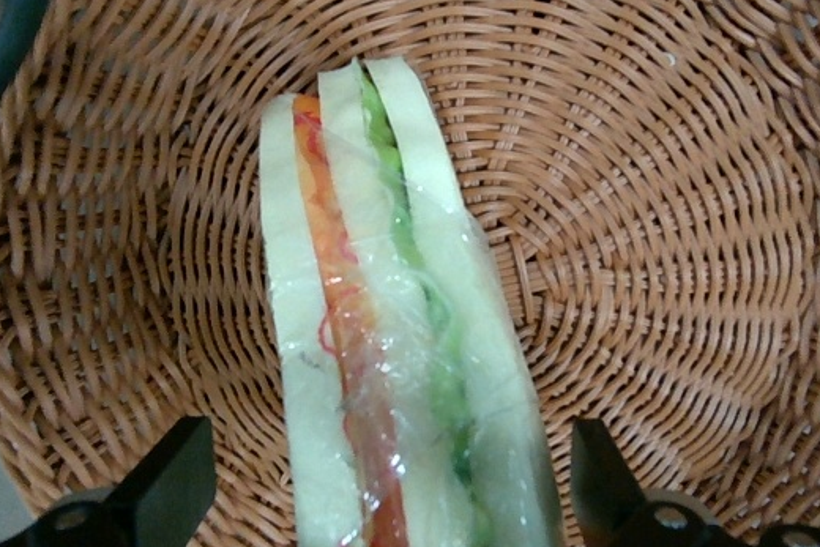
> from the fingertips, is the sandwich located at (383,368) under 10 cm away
yes
